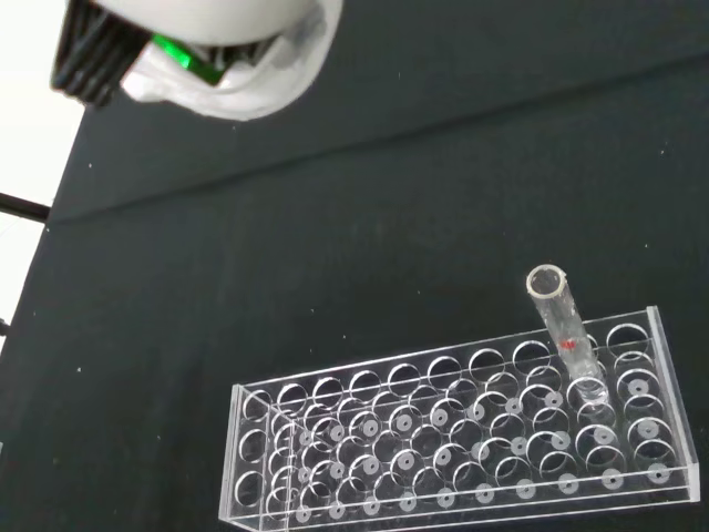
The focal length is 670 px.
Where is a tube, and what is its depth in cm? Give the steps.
Position in the image: (547, 287)
Edges: (554, 342), (584, 328)
Span in pixels = √((584 − 554)² + (342 − 328)²) = 33 px
Physical span ≈ 1.5 cm
Distance from the camera = focal length × physical span / span in pixels = 670 × 1.5 / 33 = 30.5 cm
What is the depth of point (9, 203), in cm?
108.9
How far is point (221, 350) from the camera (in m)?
0.53
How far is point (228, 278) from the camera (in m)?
0.56
